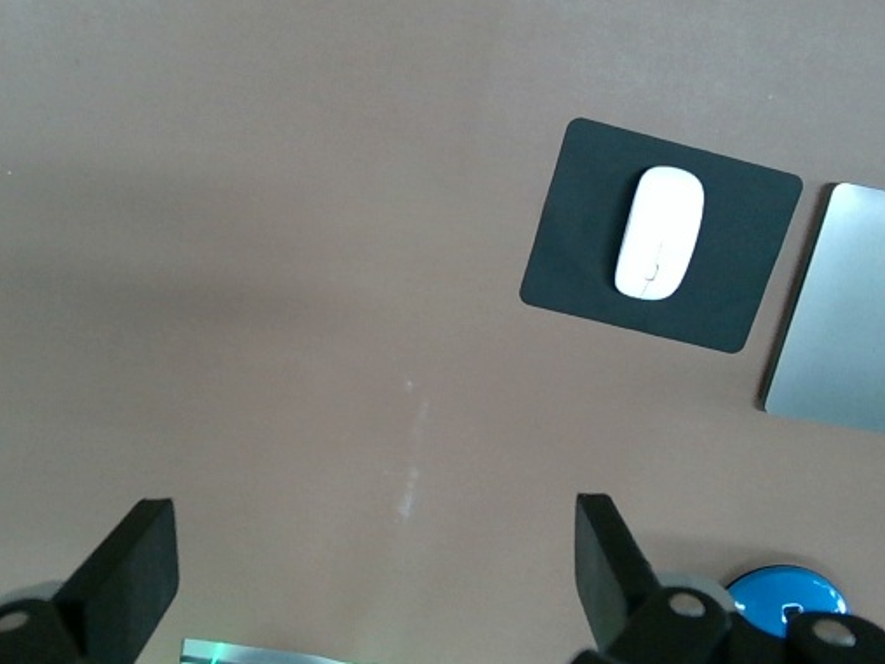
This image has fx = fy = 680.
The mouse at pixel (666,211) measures 0.06 metres across.
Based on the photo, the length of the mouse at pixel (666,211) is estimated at 0.11 metres.
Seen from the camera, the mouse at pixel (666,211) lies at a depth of 0.55 metres.
